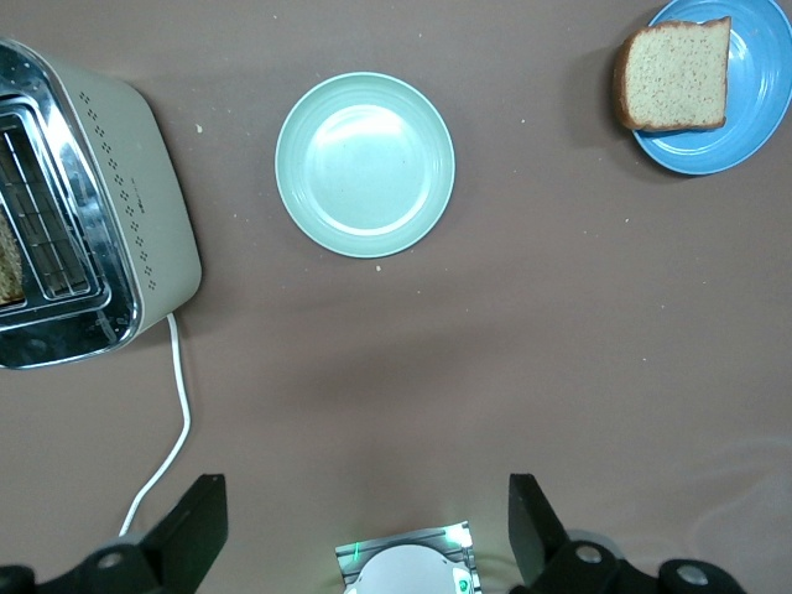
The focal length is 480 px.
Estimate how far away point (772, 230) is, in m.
0.610
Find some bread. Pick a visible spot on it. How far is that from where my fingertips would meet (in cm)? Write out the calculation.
Where the fingertips would meet: pixel (369, 483), depth ≈ 16.4 cm
Bread: pixel (672, 62), depth ≈ 50.9 cm
Ahead = object depth - fingertip depth = 50.9 - 16.4 = 34.5 cm
Right of the fingertips ≈ 30.2 cm
Down from the fingertips ≈ -31.9 cm
Distance = sqrt(ahead^2 + right^2 + down^2) = sqrt(34.5^2 + 30.2^2 + (-31.9)^2) = 55.9 cm
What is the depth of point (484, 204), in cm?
57.5
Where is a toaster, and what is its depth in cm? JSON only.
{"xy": [92, 203], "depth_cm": 37.1}
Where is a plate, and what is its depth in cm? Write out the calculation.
Pixel: (364, 155)
Edges: (365, 72), (365, 256)
Span in the image = 256 - 72 = 184 px
Physical span ≈ 19.9 cm
Depth = focal length * physical span / span in the image = 480 * 19.9 / 184 = 51.9 cm
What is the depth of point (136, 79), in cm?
51.1
